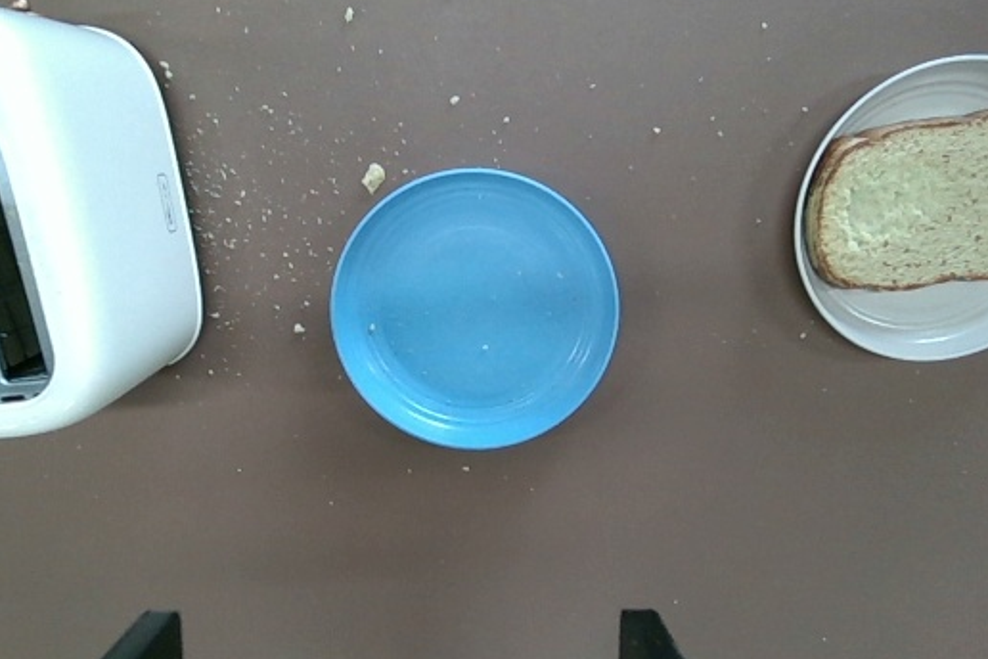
In a sideways sweep starting at the far left edge of the camera view, does the gripper line up with the toaster before or after its current spot?
before
To approach the toaster from its side facing toward the gripper, should you come in from the right or left, in the camera's view?
right
